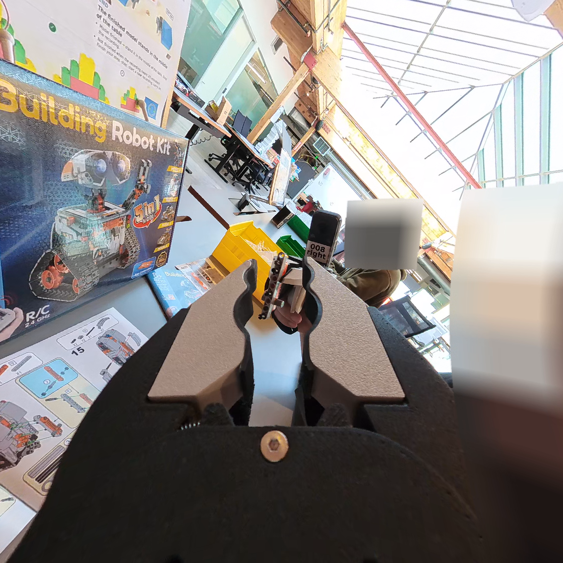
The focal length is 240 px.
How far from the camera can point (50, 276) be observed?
0.235 m

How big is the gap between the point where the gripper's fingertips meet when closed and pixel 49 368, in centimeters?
27.4

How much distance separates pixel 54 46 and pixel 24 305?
0.254 metres

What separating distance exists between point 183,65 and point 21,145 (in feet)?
21.178

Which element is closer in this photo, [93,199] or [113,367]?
[93,199]

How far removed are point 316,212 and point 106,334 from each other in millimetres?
338

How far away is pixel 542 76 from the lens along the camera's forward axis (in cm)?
414.7

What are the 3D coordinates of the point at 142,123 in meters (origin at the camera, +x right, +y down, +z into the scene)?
(-0.160, -0.182, 0.272)

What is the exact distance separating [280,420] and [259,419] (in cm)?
5.4

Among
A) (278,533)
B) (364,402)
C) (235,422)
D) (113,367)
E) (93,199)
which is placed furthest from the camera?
(235,422)

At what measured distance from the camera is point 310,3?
400.8 cm

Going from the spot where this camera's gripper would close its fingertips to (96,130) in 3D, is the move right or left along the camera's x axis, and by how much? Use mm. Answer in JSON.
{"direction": "left", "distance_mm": 174}

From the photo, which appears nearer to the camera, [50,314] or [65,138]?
[65,138]

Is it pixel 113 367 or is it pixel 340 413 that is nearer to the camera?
pixel 340 413

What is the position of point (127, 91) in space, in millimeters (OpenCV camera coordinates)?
(-209, -258, 320)

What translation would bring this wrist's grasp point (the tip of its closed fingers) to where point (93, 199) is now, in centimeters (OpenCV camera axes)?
(-19.7, -7.2, 9.5)

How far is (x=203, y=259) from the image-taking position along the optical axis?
1.970 feet

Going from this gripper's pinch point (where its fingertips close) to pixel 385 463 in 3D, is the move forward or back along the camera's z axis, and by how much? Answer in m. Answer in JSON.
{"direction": "back", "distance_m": 0.105}

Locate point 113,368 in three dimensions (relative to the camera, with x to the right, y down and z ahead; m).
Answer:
(-0.205, 0.105, 0.287)

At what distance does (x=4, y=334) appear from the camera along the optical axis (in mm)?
215

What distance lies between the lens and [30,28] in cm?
21.1

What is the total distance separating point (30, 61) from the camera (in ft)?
0.722

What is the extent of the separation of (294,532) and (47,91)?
0.956ft

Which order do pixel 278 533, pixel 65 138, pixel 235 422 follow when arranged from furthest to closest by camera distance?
pixel 235 422
pixel 65 138
pixel 278 533

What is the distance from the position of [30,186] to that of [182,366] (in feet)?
0.759

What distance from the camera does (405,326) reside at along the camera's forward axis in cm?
140.5

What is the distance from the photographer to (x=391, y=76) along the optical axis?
16.353 feet
